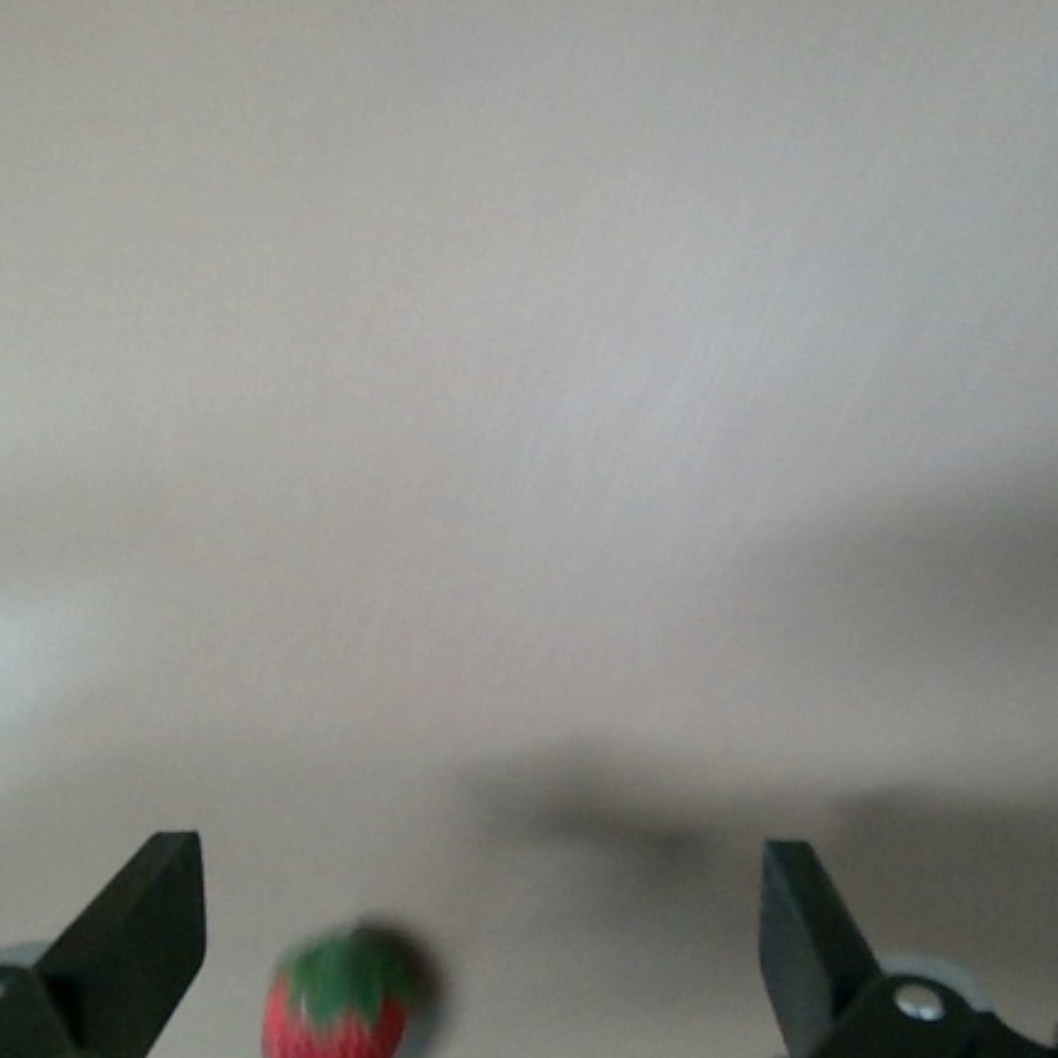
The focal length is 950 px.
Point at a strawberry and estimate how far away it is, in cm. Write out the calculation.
Pixel: (342, 992)
Edges: (270, 986), (402, 1033)
Apparent size = √((402 - 270)² + (1033 - 986)²) = 140 px
Physical size ≈ 3.3 cm
Distance from the camera = focal length × physical size / apparent size = 950 × 3.3 / 140 = 22.4 cm
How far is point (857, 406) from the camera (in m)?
0.17
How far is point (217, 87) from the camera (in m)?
0.23
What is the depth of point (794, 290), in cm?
17.3
